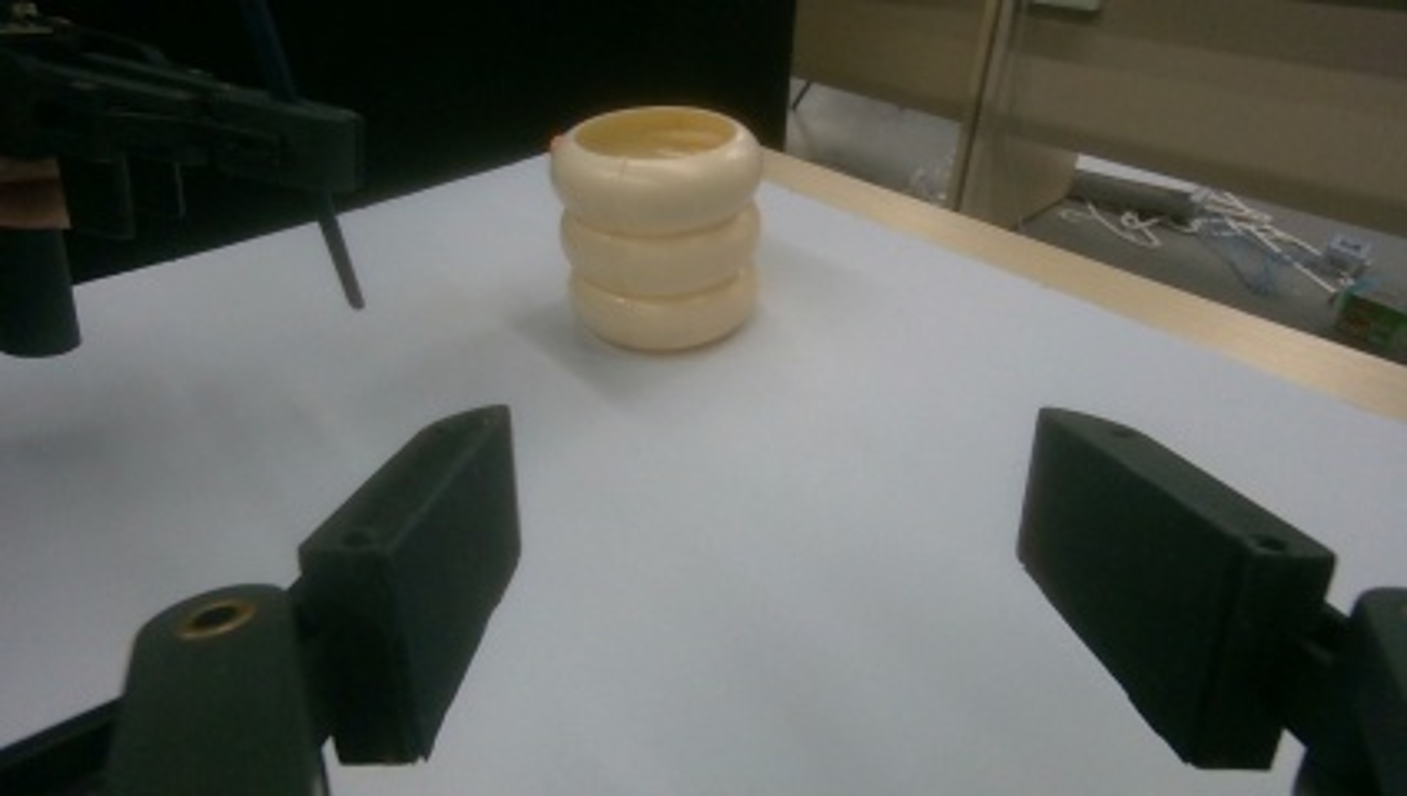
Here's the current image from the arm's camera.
To grasp the cream holder at <658, 167>, the gripper must open about 3.8 inches.
The cream holder at <658, 167> is at a depth of 12.2 inches.
